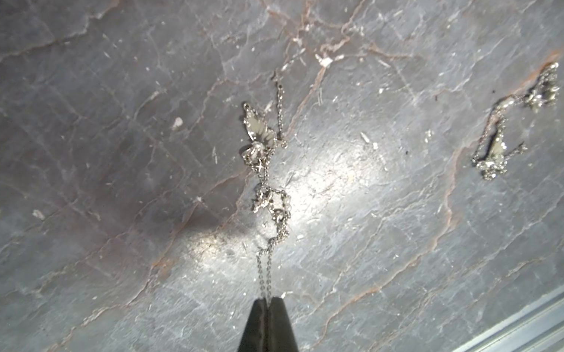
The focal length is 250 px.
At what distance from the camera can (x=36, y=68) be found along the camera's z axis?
89 millimetres

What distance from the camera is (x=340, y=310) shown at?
6.16 inches

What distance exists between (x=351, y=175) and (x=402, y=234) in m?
0.051

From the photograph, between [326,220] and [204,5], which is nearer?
[204,5]

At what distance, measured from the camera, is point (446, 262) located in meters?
0.167

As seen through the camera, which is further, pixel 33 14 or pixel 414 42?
pixel 414 42

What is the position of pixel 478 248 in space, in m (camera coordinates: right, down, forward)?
(0.127, 0.044, 0.171)

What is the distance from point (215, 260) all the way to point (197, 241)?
0.047ft

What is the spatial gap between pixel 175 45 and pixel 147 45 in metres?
0.011

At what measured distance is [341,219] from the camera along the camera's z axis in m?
0.140

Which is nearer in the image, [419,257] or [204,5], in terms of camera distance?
[204,5]

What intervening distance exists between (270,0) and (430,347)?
0.229 m

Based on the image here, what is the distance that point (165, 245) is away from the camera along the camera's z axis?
0.119m

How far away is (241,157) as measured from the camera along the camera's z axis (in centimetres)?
11.7

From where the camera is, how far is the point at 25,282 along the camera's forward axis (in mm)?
108

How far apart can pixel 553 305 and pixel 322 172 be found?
228 millimetres

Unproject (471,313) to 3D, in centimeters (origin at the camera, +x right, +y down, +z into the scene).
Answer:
(13.3, 9.1, 18.6)

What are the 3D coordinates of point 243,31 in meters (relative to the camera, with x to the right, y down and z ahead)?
(-0.016, -0.057, 0.104)

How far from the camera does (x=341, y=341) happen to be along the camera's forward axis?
0.163 metres

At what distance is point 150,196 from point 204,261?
0.041 metres

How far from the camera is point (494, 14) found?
131 millimetres
